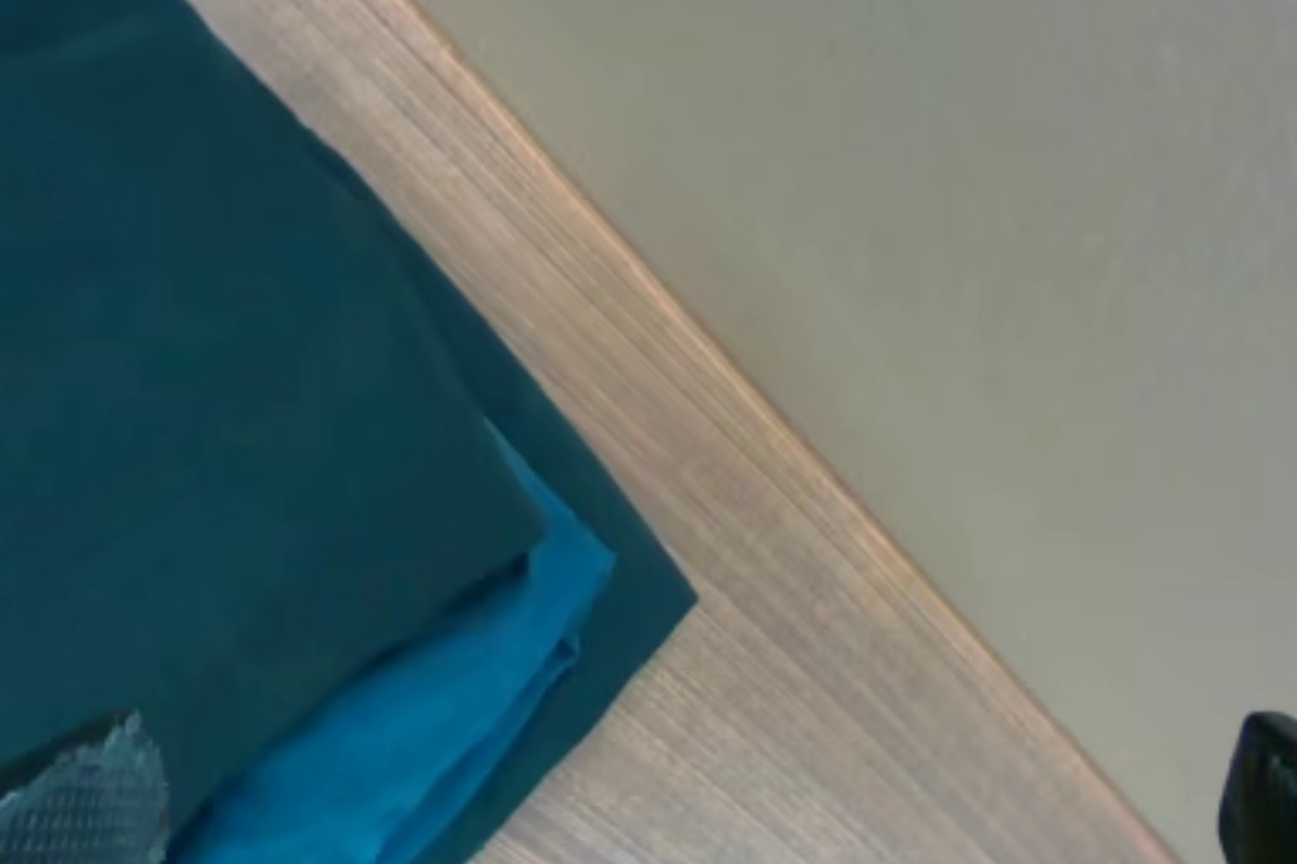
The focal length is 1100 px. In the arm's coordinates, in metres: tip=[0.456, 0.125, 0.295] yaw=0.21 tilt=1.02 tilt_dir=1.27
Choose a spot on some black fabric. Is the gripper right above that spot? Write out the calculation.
Black fabric: at (66, 472)
Where the gripper would land: (178, 790)
Error right in the image: about -0.031 m
Error up in the image: about 0.059 m
Image right, in the arm's axes = (cos(yaw), sin(yaw)) = (cos(0.21), sin(0.21)) = (0.978, 0.208)
Image up, in the arm's axes = (-sin(yaw), cos(yaw)) = (-0.208, 0.978)
Move = error right * image right + error up * image up = -0.031 * (0.978, 0.208) + 0.059 * (-0.208, 0.978) = (-0.043, 0.051) m
Goal = tip + move = (0.456, 0.125) + (-0.043, 0.051) = (0.413, 0.176) m
Distance to move = sqrt((-0.043)^2 + 0.051^2) = 0.067 m
Lined up (within 0.02 m)? 0.067 >= 0.02, so no
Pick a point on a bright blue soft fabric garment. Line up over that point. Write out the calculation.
Bright blue soft fabric garment: at (350, 797)
Where the gripper would land: (178, 790)
Error right in the image: about 0.050 m
Error up in the image: about 0.000 m
Image right, in the arm's axes = (cos(yaw), sin(yaw)) = (cos(0.21), sin(0.21)) = (0.978, 0.208)
Image up, in the arm's axes = (-sin(yaw), cos(yaw)) = (-0.208, 0.978)
Move = error right * image right + error up * image up = 0.050 * (0.978, 0.208) + 0.000 * (-0.208, 0.978) = (0.049, 0.010) m
Goal = tip + move = (0.456, 0.125) + (0.049, 0.010) = (0.505, 0.135) m
Distance to move = sqrt(0.049^2 + 0.010^2) = 0.050 m
Lined up to begin with (within 0.02 m)? 0.050 >= 0.02, so no
